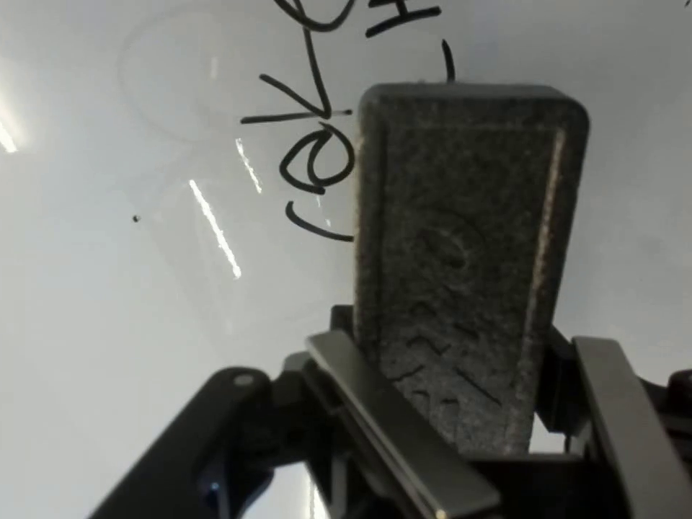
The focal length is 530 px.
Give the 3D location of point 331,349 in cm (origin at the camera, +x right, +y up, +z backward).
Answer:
(-0.3, -2.1, -12.3)

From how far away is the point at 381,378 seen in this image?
0.11 m

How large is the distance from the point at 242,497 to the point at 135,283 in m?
0.15

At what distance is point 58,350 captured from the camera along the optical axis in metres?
0.25

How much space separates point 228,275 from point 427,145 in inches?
5.52

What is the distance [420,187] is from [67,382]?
216 mm

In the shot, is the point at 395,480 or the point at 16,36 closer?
the point at 395,480

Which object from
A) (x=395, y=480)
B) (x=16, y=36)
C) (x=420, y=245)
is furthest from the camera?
(x=16, y=36)

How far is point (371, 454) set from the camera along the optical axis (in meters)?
0.09

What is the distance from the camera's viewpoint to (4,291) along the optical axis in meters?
0.23

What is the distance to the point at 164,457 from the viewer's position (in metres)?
0.09

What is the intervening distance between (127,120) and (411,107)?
0.14m

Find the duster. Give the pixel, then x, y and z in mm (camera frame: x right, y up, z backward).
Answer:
(467, 238), at (28, 5, -124)

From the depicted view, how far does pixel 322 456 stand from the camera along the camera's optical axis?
0.383ft

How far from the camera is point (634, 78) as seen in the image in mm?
203

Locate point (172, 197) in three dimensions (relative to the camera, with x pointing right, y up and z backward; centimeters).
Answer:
(-7.1, 2.5, -21.7)

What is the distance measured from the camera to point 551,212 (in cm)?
12.1

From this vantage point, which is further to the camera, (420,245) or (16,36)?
(16,36)
